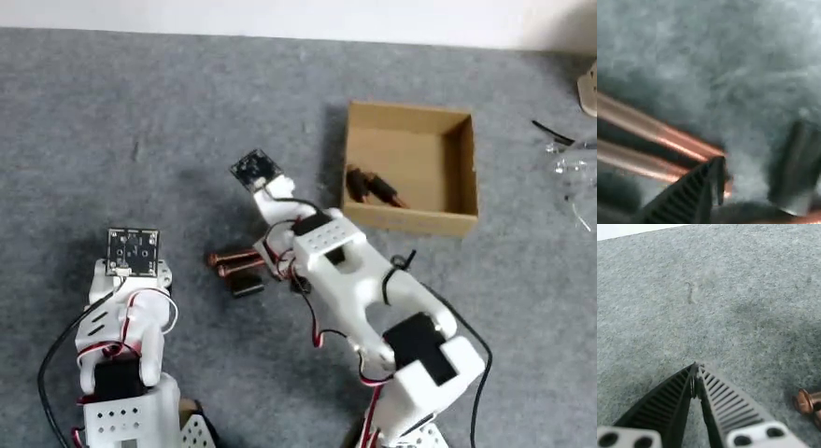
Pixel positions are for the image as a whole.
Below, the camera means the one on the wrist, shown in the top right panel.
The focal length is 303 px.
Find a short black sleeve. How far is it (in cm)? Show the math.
Pixel: (800, 163)
Edges: (780, 209), (817, 125)
Size in pixels = √((817 − 780)² + (209 − 125)²) = 92 px
Actual size ≈ 3.3 cm
Distance = focal length × actual size ÷ size in pixels = 303 × 3.3 ÷ 92 = 10.9 cm
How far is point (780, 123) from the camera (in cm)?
11.7
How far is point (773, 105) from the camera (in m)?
0.12
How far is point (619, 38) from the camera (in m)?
0.11
